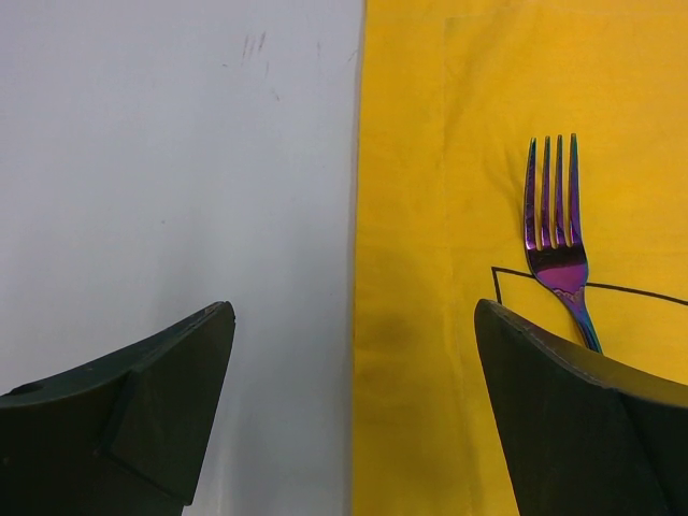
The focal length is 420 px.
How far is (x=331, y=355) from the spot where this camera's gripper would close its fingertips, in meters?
0.03

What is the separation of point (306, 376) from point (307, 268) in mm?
46

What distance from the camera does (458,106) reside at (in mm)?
216

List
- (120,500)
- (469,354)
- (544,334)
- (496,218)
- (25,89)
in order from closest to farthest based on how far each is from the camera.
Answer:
(120,500) < (544,334) < (469,354) < (496,218) < (25,89)

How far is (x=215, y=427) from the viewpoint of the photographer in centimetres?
16.2

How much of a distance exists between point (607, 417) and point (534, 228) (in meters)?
0.13

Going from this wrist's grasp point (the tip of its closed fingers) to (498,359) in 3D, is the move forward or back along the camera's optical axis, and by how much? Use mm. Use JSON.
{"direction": "back", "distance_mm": 24}

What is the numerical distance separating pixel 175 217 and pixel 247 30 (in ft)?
0.40

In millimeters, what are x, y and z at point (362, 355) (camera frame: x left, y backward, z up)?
(-5, -170, -39)

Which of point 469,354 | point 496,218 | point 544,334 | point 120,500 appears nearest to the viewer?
point 120,500

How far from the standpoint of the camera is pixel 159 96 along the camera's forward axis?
0.22 metres

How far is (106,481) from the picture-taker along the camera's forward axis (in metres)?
0.08

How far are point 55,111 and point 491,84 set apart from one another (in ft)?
0.76

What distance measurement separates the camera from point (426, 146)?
207mm

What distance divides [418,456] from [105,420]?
11.6cm

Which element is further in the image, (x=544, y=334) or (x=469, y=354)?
(x=469, y=354)

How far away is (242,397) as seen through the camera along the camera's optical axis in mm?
166

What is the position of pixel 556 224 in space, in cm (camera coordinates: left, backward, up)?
(-9.4, -19.0, 1.6)

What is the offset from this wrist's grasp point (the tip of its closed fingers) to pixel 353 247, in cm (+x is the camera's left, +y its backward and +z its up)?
(-0.1, -4.0, 2.4)

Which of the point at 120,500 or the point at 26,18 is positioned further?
the point at 26,18

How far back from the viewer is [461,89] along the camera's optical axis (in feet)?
0.72

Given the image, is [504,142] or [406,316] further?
[504,142]

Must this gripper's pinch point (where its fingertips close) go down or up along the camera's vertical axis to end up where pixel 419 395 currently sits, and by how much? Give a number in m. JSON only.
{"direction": "down", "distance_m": 0.034}

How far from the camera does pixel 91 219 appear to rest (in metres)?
0.20

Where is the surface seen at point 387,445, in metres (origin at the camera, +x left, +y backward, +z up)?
(-0.014, -0.157, -0.070)

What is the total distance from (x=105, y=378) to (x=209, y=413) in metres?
0.05

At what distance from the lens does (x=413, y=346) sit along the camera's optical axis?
171 millimetres
